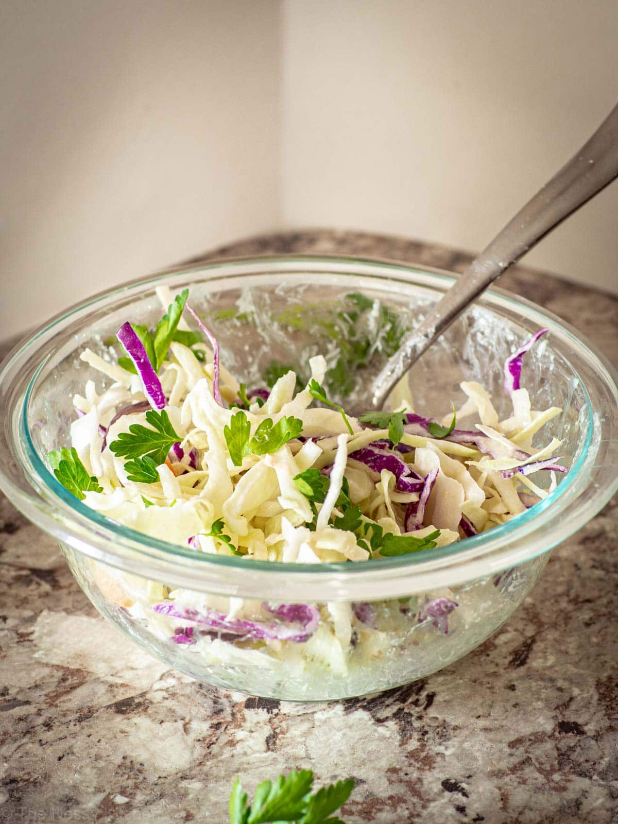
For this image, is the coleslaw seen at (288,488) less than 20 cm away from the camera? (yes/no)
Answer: no
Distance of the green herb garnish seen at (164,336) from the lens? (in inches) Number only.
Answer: 21.3
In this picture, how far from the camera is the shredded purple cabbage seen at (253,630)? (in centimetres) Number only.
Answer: 43.2
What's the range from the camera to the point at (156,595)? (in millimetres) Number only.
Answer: 444
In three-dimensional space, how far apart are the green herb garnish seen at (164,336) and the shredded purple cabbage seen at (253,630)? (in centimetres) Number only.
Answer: 15.6
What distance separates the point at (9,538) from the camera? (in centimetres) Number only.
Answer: 57.8
